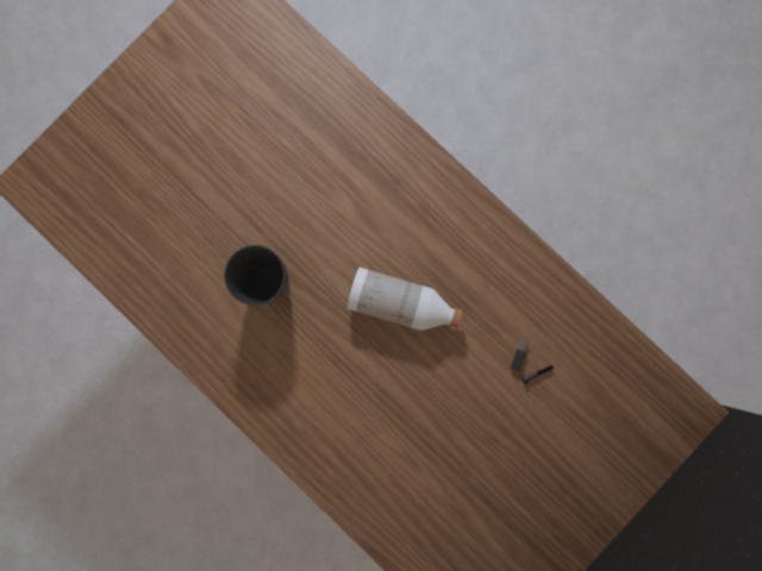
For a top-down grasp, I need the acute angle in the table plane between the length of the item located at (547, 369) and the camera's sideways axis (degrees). approximately 24 degrees
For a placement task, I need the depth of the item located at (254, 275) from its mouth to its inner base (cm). approximately 11.9 cm
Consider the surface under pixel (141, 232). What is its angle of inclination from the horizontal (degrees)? approximately 0 degrees
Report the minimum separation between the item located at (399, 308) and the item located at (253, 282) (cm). approximately 9.9 cm
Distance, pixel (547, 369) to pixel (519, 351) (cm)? approximately 5.4 cm
